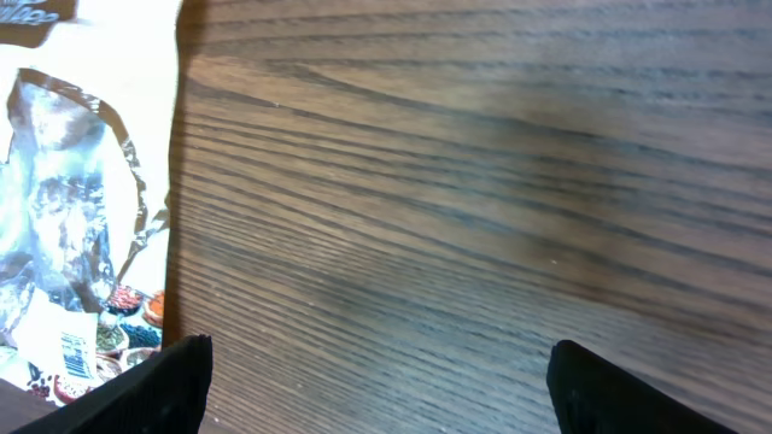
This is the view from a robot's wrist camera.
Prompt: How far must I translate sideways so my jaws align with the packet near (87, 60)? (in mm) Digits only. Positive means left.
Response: 119

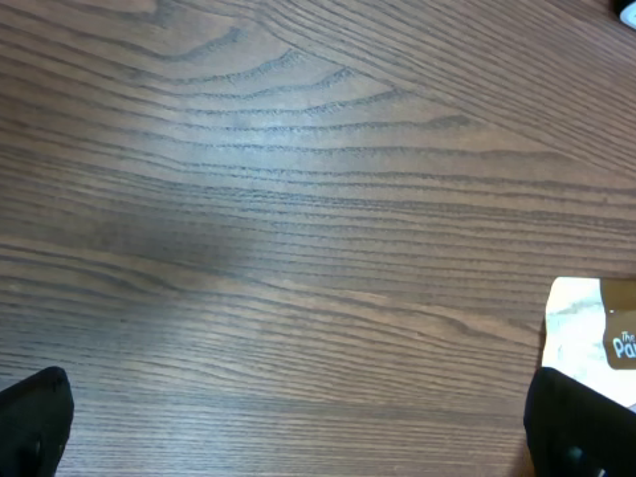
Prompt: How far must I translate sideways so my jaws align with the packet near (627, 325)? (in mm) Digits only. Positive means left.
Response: -254

